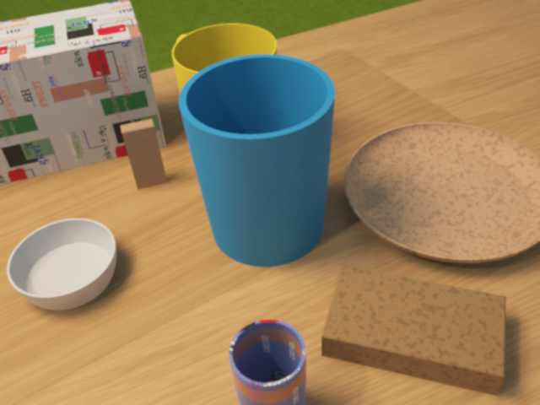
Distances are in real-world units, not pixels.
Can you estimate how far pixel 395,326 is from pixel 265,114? 0.167 m
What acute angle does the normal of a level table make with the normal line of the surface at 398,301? 0°
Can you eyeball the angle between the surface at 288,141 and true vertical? 2°
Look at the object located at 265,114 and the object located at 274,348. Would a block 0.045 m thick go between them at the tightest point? Yes
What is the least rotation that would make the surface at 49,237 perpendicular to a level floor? 14°
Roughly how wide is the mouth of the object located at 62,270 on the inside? 0.066 m
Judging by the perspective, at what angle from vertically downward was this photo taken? 48°
